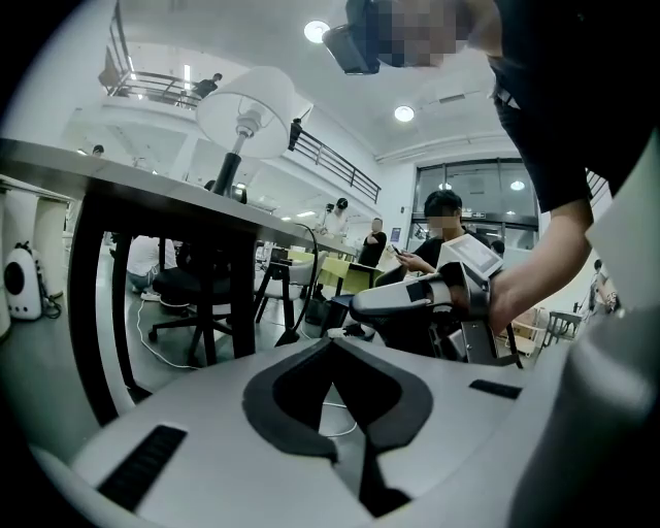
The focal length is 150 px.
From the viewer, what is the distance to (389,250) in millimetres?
4396

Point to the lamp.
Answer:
[249, 112]

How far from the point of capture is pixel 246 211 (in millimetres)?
148

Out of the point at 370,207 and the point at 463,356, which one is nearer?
the point at 463,356

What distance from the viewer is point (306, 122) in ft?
10.419

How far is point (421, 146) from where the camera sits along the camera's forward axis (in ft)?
11.801

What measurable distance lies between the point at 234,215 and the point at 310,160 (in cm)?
418.2

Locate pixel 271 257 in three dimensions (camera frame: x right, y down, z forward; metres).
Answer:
(-1.270, -0.179, 3.218)

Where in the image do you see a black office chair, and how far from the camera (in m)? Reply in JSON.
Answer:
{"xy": [191, 292], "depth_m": 0.559}

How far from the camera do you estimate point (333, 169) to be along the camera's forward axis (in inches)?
151.64

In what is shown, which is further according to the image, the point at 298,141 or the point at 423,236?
the point at 423,236

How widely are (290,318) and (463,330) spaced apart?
0.938m

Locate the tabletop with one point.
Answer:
[156,189]

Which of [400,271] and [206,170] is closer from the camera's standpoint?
[400,271]

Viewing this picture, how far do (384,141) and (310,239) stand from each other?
6130mm

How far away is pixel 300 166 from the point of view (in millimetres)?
3095

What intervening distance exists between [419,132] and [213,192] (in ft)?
19.012

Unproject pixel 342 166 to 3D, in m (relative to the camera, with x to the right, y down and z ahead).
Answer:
(0.331, -2.827, 4.013)

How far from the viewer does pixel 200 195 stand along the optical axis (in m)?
0.107

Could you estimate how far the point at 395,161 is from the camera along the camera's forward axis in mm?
4584
